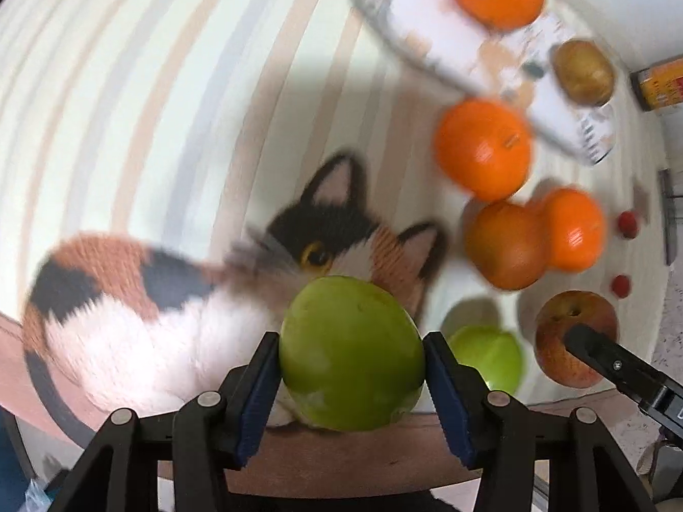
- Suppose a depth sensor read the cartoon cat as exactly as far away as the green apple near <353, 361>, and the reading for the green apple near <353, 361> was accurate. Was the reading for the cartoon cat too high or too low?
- Too low.
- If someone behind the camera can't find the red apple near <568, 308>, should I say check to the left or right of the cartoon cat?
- Right.
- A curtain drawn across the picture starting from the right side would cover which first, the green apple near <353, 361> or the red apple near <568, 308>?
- The red apple.
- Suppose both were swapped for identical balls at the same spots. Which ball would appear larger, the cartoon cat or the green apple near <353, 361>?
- The green apple.
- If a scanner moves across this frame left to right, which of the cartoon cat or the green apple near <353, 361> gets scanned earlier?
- The cartoon cat.
